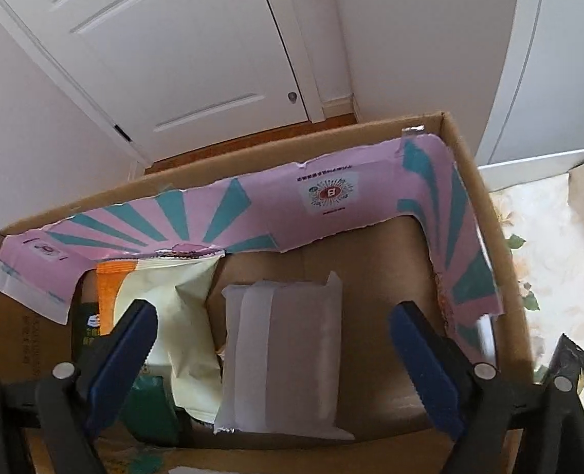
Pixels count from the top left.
(1) What is the distance between the camera and pixel 32,115?
Solution: approx. 0.720 m
(2) Order pixel 229,306 and pixel 329,353 by distance to the camera: which is closest?
Solution: pixel 329,353
(3) How far into the scene is pixel 366,333, counting from the camera?
Solution: approx. 0.186 m
(4) What's the z-distance of pixel 117,22 from the camera?
Solution: approx. 0.690 m
(5) At what distance from the camera does pixel 370,29 appear?
Solution: approx. 0.466 m
(6) Would pixel 257,89 be more than 1.5 m from the camera in this shot?
Solution: no
(7) What is the direct line distance between pixel 117,22 and pixel 257,89?
Solution: approx. 0.555 m
